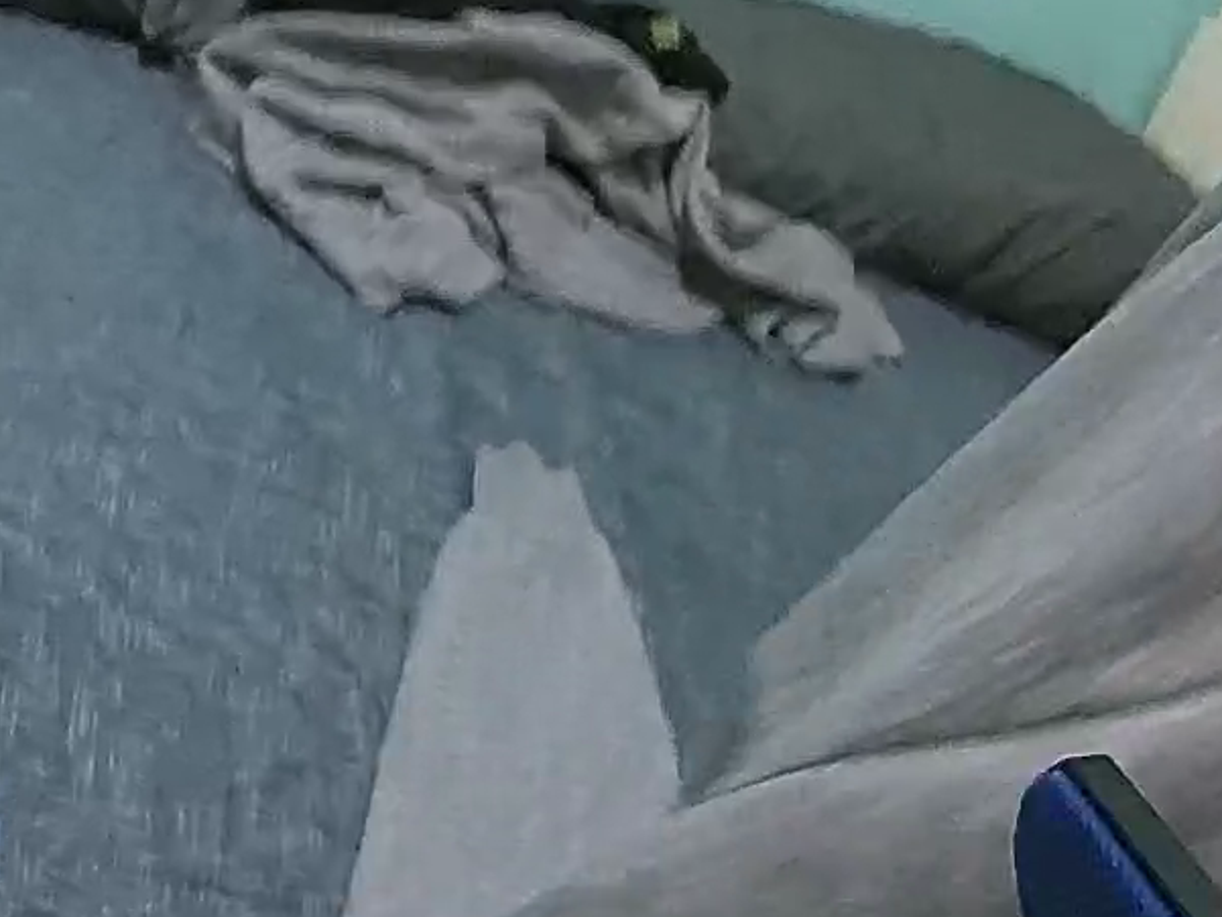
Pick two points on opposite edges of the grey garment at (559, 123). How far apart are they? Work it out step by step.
Physical size: about 21.0 cm
Edges: (535, 297), (573, 23)
Size in the image = sqrt((573 - 535)^2 + (297 - 23)^2) = 277 px
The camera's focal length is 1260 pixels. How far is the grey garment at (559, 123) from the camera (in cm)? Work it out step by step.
Depth = focal length * physical size / size in the image = 1260 * 21.0 / 277 = 95.5 cm
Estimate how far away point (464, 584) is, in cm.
60.5
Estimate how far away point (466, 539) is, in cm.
63.7
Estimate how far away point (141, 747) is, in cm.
47.0
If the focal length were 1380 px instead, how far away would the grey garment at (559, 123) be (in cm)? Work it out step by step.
Depth = focal length * physical size / size in the image = 1380 * 21.0 / 277 = 104.6 cm
